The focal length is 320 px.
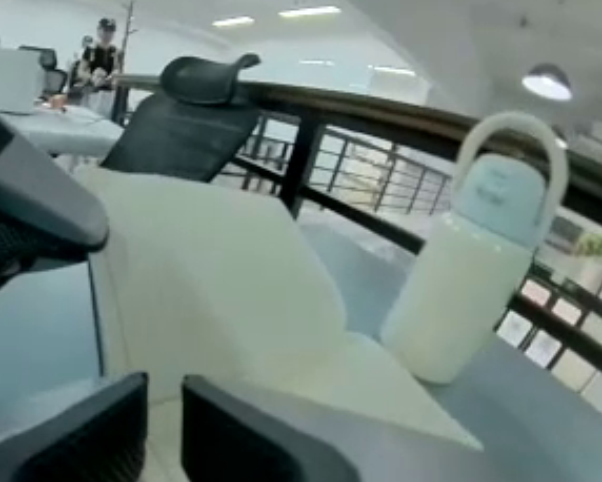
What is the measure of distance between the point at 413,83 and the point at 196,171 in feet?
17.010

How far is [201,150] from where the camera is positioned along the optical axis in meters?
0.694

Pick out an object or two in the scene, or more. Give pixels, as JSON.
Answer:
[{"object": "mug", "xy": [476, 245]}, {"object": "notebook", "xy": [228, 276]}]

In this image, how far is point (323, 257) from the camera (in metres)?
0.483

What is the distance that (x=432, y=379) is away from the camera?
27.5 cm

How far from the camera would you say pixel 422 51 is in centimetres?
377.1

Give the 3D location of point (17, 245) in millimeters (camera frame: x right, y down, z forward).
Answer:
(-122, 4, 102)

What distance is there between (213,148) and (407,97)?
200.89 inches

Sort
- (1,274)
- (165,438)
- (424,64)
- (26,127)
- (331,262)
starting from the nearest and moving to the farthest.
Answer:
1. (1,274)
2. (165,438)
3. (331,262)
4. (26,127)
5. (424,64)

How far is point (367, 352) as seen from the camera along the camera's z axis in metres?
0.278

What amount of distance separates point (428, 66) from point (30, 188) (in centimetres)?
489.0

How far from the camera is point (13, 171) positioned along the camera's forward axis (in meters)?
0.088

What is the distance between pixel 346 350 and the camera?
27.2cm

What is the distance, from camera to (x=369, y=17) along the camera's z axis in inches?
112.00

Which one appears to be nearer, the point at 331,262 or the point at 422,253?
the point at 422,253

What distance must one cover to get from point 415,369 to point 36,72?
1.368 m

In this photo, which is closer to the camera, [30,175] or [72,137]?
[30,175]

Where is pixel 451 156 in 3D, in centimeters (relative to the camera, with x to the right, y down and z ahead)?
(27.1, -14.0, 57.6)
